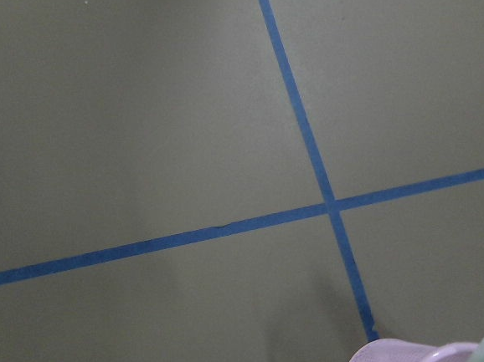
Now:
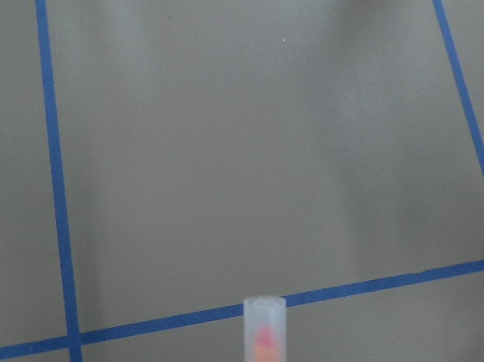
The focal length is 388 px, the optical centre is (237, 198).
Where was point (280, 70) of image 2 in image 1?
[80, 28]
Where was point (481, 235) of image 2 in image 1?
[295, 183]
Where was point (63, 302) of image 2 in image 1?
out of view
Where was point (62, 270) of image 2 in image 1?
out of view
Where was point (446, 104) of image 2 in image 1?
[258, 54]
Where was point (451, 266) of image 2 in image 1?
[261, 216]
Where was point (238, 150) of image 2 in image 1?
[28, 107]
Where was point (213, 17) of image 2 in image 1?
out of view
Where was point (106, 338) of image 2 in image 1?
out of view
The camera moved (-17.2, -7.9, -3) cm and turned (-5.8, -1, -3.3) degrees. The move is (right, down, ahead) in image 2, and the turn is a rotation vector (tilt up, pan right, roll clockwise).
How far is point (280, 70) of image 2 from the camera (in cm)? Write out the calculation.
Match in image 1: (80, 28)
Lens distortion: small
Corrected for the turn = (80, 28) rotated by (5.8, 1, 3.3) degrees = (91, -29)
Parallax in x = 91 - 280 = -189 px
Pixels from centre = 91 - 237 = -146 px
Depth = (focal length * move right - pixels from centre * move ahead) / parallax = (388 * (-17.2) - (-146) * (-3)) / (-189) = (-6673.6 - 438) / (-189) = -7111.6 / (-189) = 37.6 cm
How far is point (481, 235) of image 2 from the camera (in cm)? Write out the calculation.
Match in image 1: (295, 183)
Lens distortion: small
Corrected for the turn = (295, 183) rotated by (5.8, 1, 3.3) degrees = (304, 147)
Parallax in x = 304 - 481 = -177 px
Pixels from centre = 304 - 237 = 67 px
Depth = (focal length * move right - pixels from centre * move ahead) / parallax = (388 * (-17.2) - 67 * (-3)) / (-177) = (-6673.6 - (-201)) / (-177) = -6472.6 / (-177) = 36.6 cm
